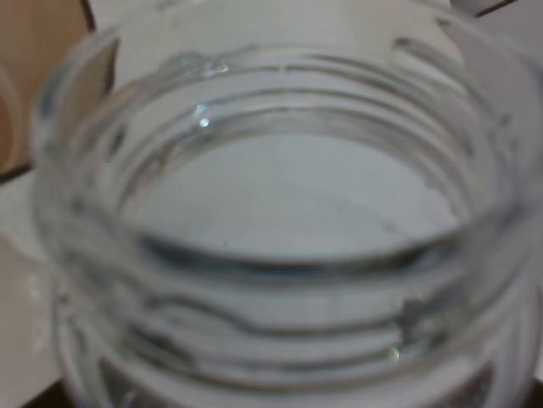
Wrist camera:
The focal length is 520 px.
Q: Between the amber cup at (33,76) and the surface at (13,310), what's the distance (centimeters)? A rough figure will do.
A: About 9 cm
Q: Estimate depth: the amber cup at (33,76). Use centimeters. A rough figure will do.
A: About 21 cm
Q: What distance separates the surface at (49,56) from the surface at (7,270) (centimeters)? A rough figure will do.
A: About 9 cm
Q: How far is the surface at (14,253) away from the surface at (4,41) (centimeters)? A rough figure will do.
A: About 8 cm
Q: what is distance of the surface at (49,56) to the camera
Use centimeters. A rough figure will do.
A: About 21 cm
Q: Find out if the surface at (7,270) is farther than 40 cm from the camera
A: No
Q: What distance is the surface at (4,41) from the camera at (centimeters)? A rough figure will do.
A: About 20 cm
